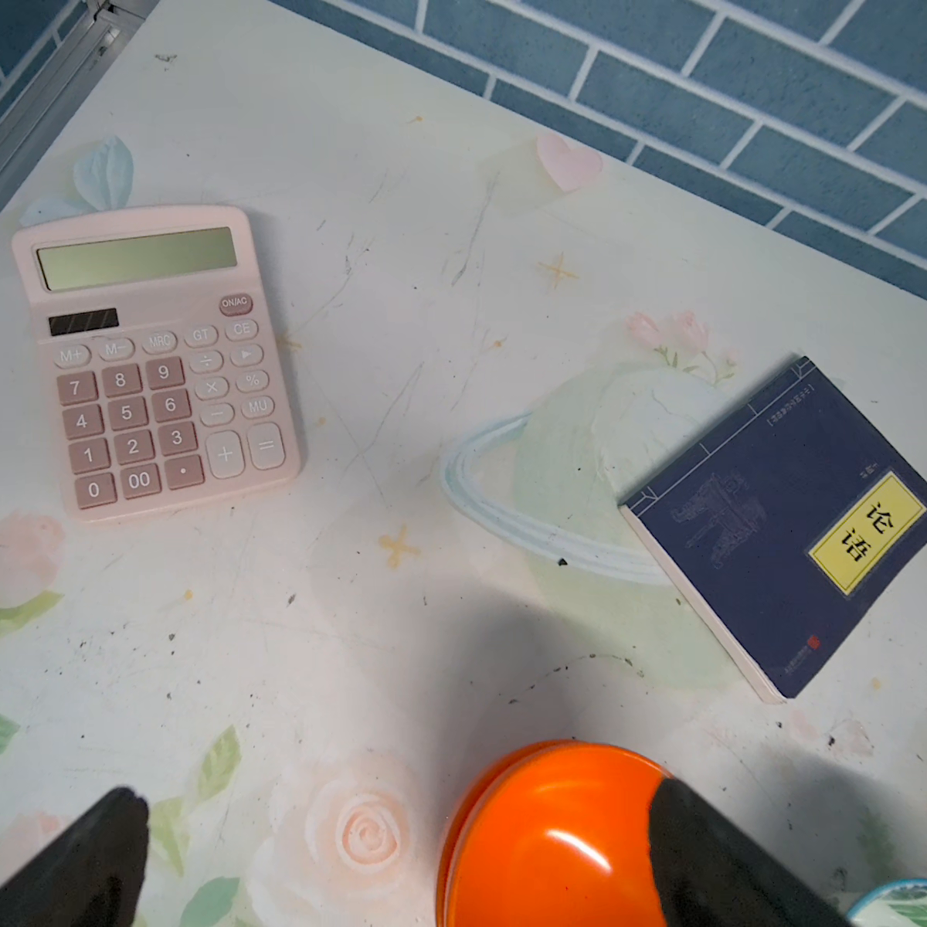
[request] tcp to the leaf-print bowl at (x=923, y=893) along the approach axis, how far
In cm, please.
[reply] 7.4 cm
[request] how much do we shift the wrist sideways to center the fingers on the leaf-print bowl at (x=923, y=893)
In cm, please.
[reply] Right: 24.9 cm
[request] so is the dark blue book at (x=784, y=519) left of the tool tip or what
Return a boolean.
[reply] False
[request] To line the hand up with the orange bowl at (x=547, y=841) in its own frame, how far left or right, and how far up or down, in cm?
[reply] Right: 7.0 cm, down: 16.0 cm
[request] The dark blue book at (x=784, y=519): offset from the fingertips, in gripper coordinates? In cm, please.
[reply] Right: 23.5 cm, down: 7.2 cm, forward: 21.1 cm
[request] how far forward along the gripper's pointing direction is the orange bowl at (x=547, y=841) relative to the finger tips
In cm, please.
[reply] 8.4 cm
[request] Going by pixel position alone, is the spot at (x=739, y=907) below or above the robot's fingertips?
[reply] Below
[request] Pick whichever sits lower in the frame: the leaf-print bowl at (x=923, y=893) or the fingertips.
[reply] The leaf-print bowl at (x=923, y=893)
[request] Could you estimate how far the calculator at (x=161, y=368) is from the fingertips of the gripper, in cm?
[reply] 23.7 cm
